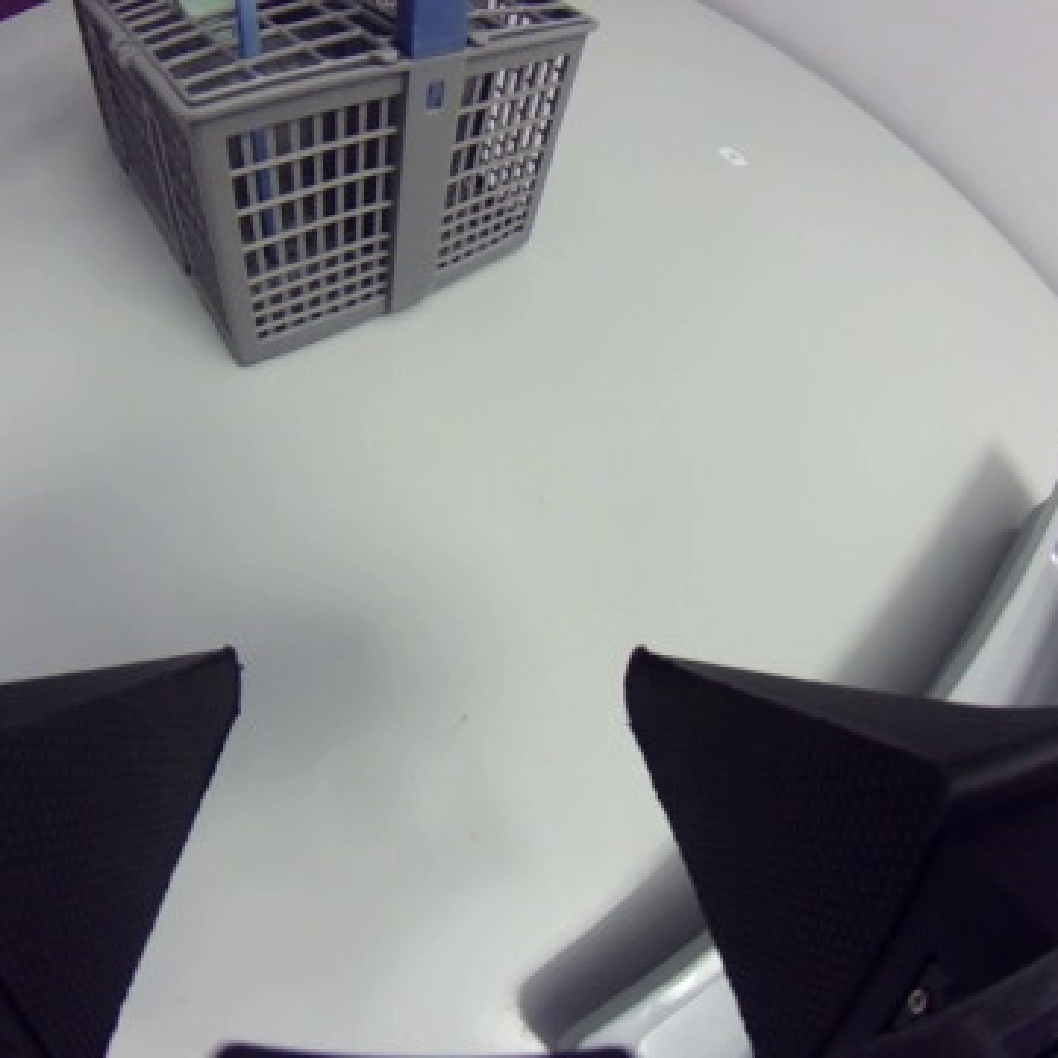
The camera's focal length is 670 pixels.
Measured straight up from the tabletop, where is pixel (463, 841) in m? Approximately 0.000 meters.
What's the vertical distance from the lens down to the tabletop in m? Approximately 0.208 meters.
